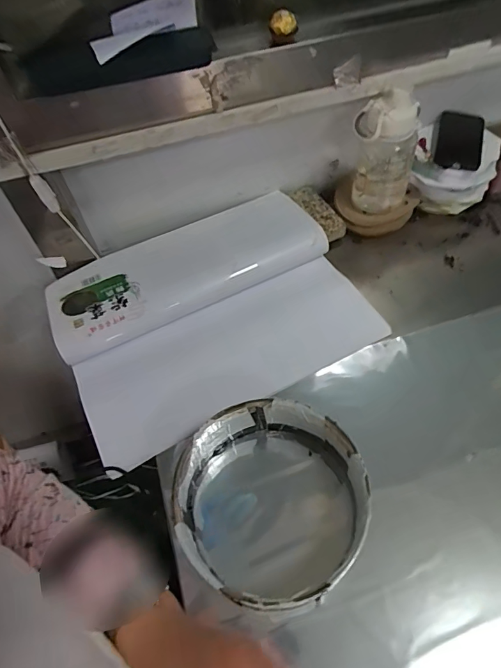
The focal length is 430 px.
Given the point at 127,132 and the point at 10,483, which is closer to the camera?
the point at 10,483

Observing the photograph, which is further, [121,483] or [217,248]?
[217,248]

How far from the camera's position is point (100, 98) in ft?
1.765

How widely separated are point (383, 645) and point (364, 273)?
20.63 inches

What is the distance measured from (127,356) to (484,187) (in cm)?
69.1

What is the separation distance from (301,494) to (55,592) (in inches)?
13.56

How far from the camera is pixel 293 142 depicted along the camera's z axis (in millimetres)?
684

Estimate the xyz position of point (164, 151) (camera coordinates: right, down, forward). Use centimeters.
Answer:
(-12.6, -26.8, 63.6)

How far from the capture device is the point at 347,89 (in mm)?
636

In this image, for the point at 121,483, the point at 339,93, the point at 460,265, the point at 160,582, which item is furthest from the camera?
the point at 460,265

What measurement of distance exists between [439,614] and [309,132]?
0.653 meters

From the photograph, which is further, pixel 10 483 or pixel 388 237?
pixel 388 237

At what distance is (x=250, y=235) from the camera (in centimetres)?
71.0

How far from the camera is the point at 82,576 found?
353mm

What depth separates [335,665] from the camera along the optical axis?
1.455 ft

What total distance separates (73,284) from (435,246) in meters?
0.619

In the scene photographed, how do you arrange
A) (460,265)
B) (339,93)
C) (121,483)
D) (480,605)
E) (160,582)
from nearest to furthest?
(160,582), (480,605), (121,483), (339,93), (460,265)

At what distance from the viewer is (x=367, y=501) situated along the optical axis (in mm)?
448

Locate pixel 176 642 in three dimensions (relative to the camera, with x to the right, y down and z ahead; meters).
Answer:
(-0.055, 0.229, 0.322)

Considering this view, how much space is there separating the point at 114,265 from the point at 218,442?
1.143ft

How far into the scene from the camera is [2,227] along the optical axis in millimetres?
646

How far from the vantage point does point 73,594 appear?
34.2 cm

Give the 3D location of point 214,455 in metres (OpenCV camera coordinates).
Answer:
(-0.047, 0.157, 0.563)
